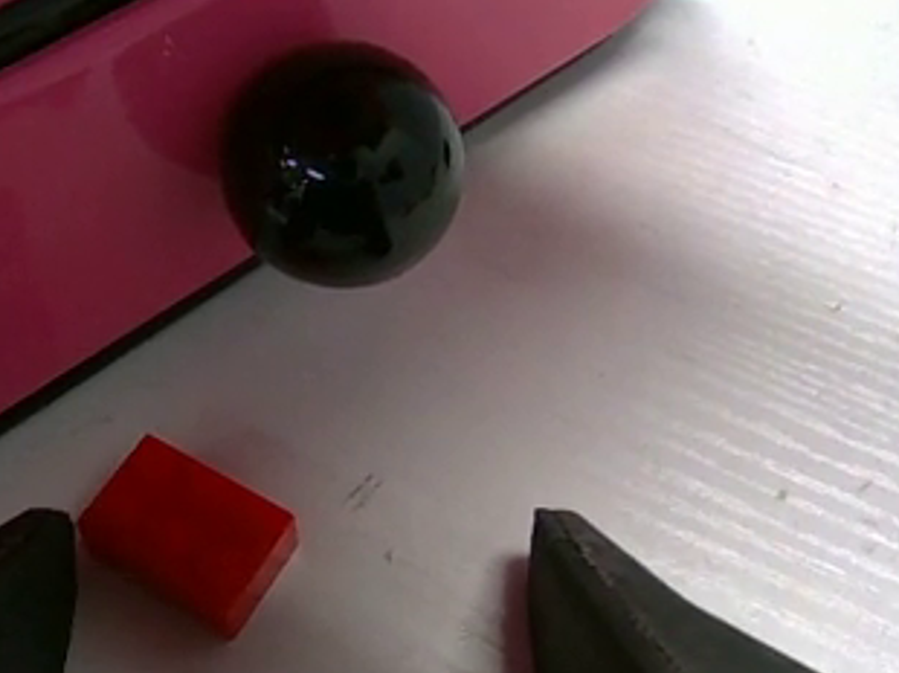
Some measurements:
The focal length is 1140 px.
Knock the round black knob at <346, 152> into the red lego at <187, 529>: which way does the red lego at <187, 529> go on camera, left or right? Left
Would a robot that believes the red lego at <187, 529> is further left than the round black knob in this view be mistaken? No
